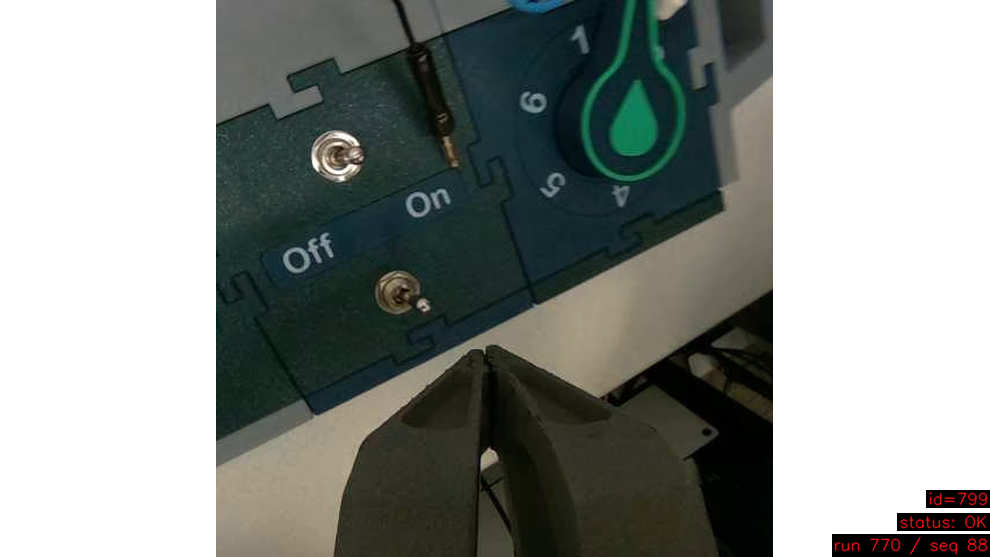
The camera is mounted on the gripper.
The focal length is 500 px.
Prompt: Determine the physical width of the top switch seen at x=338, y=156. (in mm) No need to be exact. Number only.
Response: 17

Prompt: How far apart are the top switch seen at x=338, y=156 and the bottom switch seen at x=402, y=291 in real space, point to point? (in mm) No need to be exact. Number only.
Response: 54

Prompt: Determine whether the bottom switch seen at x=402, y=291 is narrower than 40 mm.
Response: Yes.

